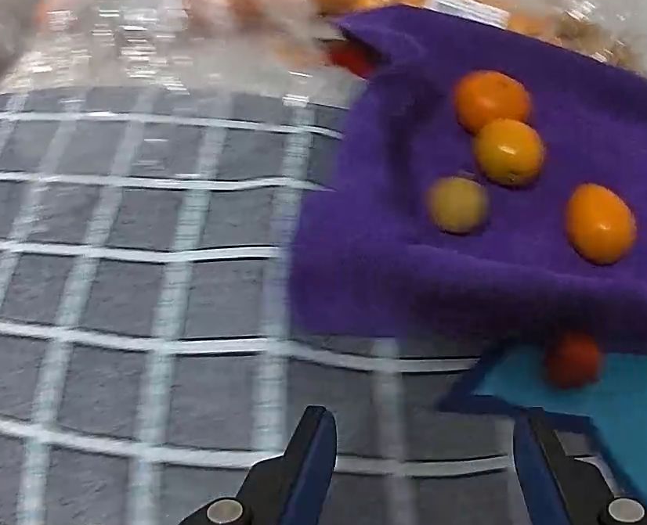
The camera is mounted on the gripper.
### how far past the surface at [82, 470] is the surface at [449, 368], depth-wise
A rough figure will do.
That's about 3 centimetres.

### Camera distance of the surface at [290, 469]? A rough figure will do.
The camera is 9 centimetres from the surface at [290, 469].

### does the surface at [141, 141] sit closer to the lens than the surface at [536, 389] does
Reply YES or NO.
NO

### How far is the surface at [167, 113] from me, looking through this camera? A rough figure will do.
Around 23 centimetres.

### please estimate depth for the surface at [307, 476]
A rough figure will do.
About 9 centimetres from the camera.

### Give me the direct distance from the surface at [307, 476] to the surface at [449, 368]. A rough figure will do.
Looks like 10 centimetres.

